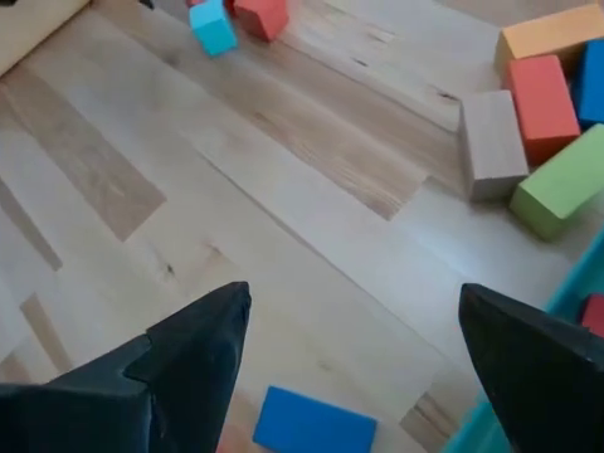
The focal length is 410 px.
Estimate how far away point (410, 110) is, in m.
0.296
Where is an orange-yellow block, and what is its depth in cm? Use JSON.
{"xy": [558, 33], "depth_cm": 25.7}
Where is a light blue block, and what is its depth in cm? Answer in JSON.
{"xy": [212, 25], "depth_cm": 34.6}
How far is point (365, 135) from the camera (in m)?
0.296
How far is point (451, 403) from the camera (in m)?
0.214
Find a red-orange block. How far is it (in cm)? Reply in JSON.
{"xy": [535, 82], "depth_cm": 24.6}
